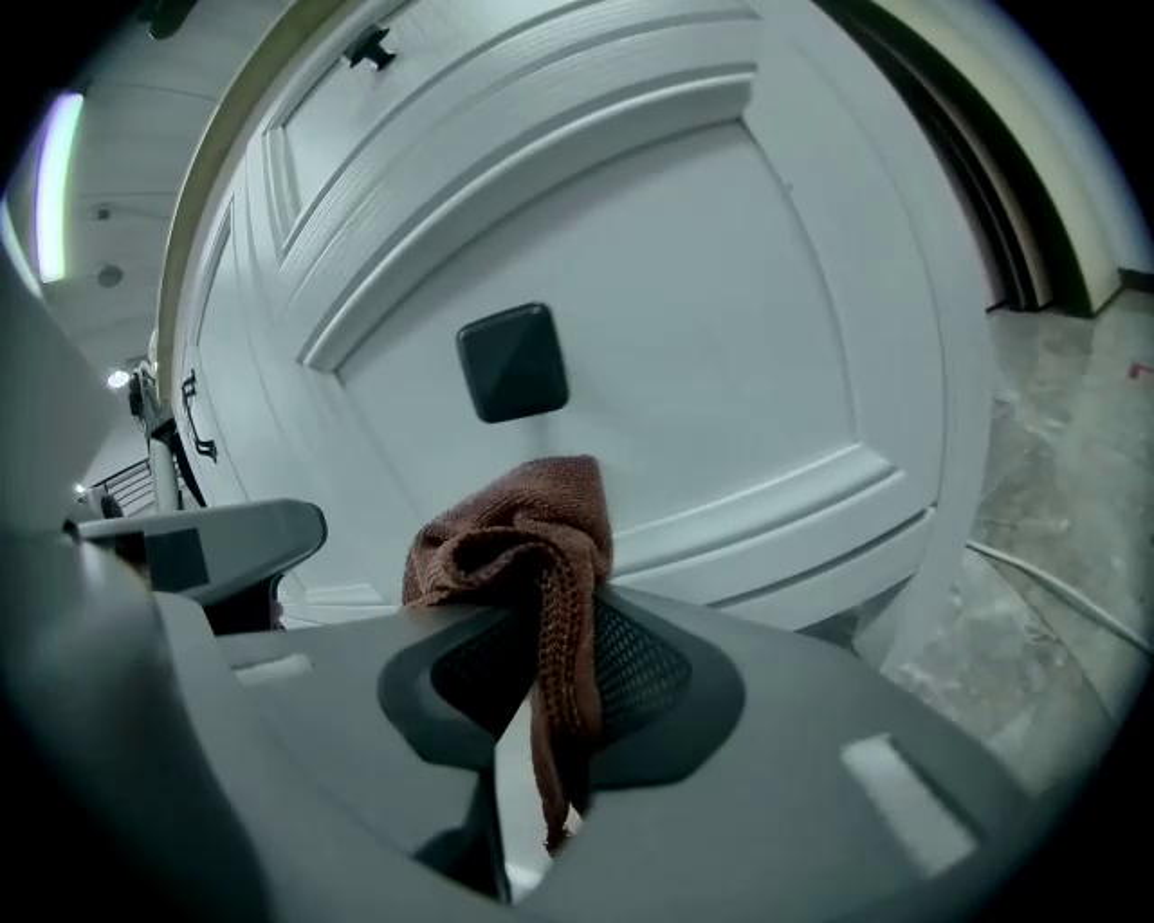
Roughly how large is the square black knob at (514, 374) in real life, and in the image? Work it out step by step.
Real span ≈ 3.1 cm
Edge pixels: (499, 312), (525, 417)
Span in the image = √((525 - 499)² + (417 - 312)²) = 108 px
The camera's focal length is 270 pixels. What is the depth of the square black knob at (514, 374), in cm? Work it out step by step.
Depth = focal length × real span / span in the image = 270 × 3.1 / 108 = 7.8 cm
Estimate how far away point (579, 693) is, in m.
0.09
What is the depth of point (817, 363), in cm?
7.1
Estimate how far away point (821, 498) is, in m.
0.08
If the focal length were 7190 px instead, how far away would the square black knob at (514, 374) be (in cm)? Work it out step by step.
Depth = focal length × real span / span in the image = 7190 × 3.1 / 108 = 206.4 cm
